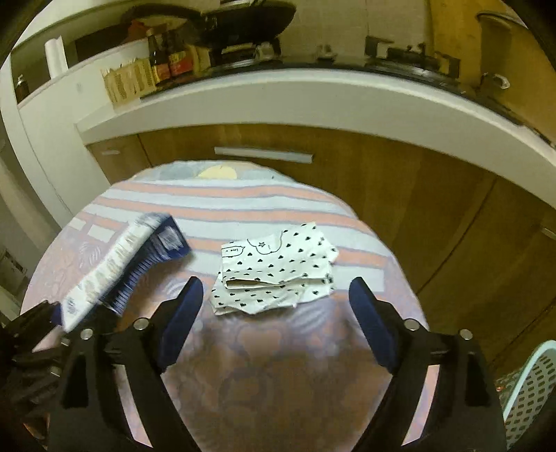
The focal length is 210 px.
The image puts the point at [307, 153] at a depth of 24 cm.
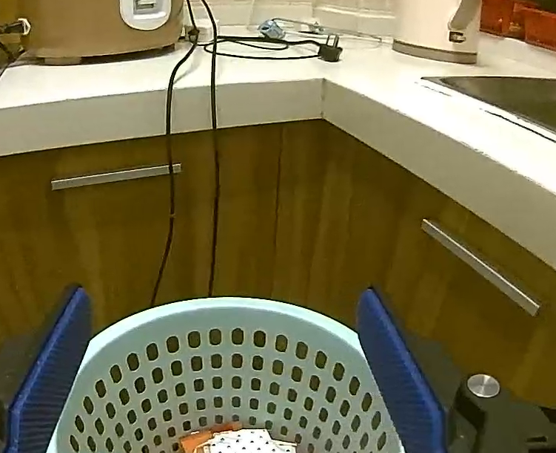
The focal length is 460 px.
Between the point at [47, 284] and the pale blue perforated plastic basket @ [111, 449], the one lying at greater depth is the point at [47, 284].
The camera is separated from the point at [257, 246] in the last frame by 60 cm.
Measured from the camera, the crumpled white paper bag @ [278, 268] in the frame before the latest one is 15 cm away.
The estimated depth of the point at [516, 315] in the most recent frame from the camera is 33 cm.
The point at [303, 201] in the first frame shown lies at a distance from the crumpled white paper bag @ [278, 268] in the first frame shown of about 8 cm.
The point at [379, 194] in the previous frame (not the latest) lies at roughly 24 cm from the camera.
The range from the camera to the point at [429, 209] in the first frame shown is 22 cm.
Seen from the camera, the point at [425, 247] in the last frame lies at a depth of 43 cm.
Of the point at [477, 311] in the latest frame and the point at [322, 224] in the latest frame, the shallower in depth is the point at [477, 311] in the latest frame.
